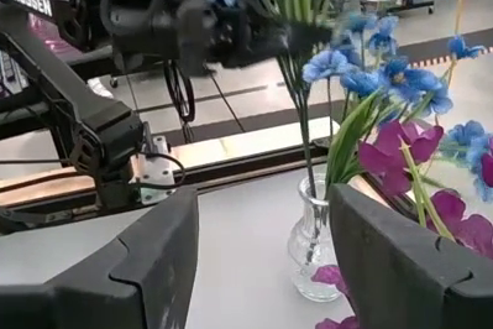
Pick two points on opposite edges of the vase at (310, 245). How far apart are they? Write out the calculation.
Actual size ≈ 13.1 cm
Endpoints: (302, 181), (317, 300)
Size in pixels = √((317 - 302)² + (300 - 181)²) = 120 px
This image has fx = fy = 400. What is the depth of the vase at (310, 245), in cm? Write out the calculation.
Depth = focal length × actual size / size in pixels = 400 × 13.1 / 120 = 43.7 cm
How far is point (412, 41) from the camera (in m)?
3.806
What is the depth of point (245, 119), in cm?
275.4
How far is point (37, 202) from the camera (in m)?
0.607
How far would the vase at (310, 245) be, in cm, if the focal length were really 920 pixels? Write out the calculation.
Depth = focal length × actual size / size in pixels = 920 × 13.1 / 120 = 100.4 cm
